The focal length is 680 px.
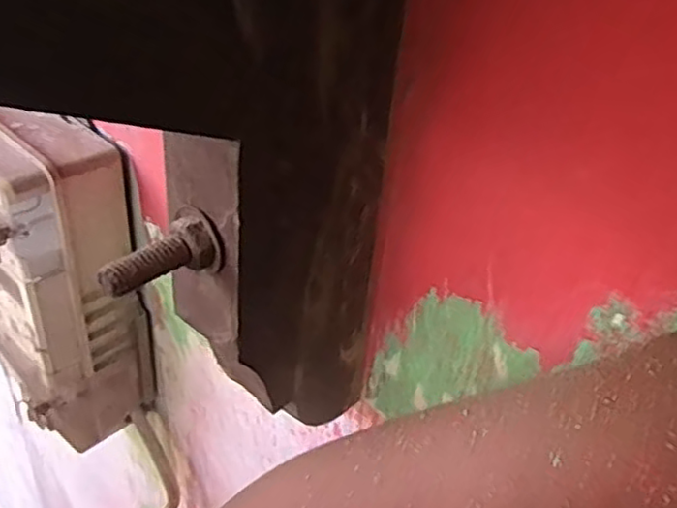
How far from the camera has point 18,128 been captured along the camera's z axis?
509mm

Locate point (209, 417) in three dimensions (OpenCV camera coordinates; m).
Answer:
(-0.112, 0.142, 0.596)

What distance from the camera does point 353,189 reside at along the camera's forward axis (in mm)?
300

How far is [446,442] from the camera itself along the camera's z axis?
23.1 centimetres

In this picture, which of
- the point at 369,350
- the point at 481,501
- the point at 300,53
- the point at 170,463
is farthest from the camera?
the point at 170,463

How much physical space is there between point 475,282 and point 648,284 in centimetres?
8.0

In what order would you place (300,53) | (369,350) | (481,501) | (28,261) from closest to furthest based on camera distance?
(481,501)
(300,53)
(369,350)
(28,261)

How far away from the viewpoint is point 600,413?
7.47 inches

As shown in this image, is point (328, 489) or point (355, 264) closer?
point (328, 489)

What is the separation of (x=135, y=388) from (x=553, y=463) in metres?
0.52

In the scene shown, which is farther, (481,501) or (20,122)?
(20,122)

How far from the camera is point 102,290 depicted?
553 mm

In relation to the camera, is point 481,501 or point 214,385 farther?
point 214,385

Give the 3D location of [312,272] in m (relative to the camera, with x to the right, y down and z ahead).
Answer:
(-0.012, 0.008, 0.307)

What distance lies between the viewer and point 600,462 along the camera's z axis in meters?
0.18

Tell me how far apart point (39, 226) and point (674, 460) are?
0.45 m

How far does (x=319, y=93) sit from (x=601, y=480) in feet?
0.53

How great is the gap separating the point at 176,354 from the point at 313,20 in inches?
16.55

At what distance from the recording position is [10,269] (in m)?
0.48

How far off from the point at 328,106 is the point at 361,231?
76 millimetres

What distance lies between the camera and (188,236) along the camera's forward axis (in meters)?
0.26

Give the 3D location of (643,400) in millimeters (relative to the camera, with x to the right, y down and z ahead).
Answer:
(82, 39, 182)

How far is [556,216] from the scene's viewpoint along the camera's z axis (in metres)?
0.27
